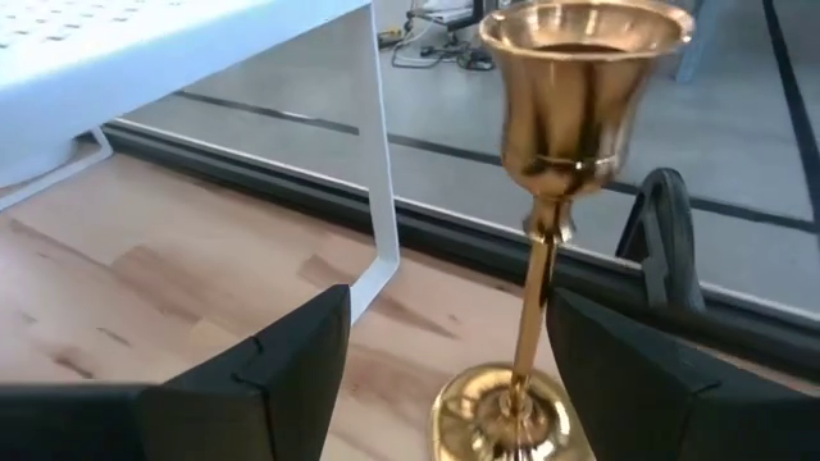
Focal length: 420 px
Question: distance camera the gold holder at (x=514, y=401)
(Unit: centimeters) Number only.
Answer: 14.9

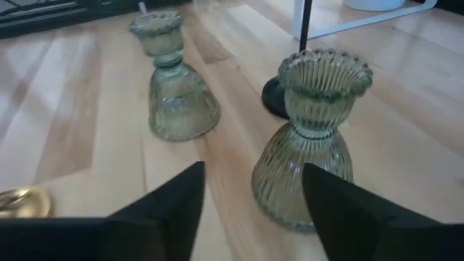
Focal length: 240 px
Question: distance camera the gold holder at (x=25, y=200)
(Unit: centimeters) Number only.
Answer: 17.7

